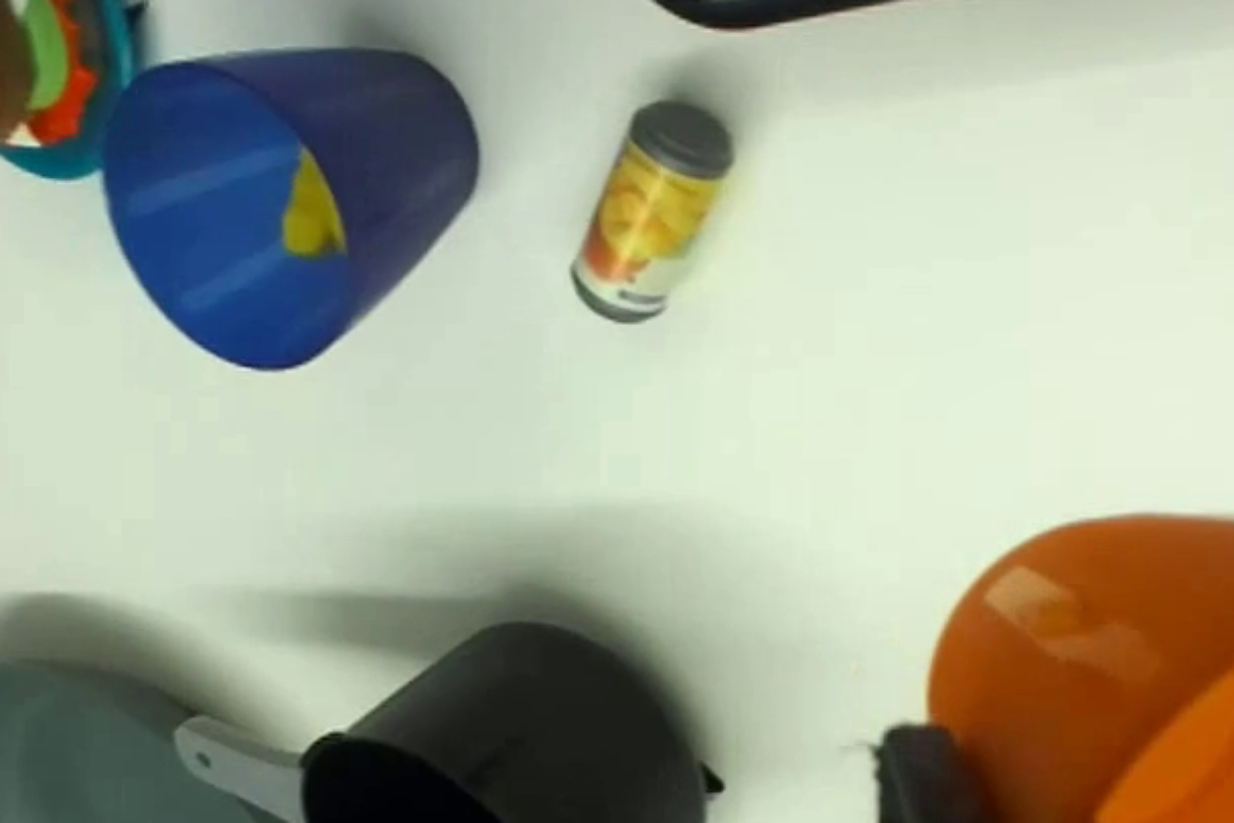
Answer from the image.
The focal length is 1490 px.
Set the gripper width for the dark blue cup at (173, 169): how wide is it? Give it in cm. 9.2
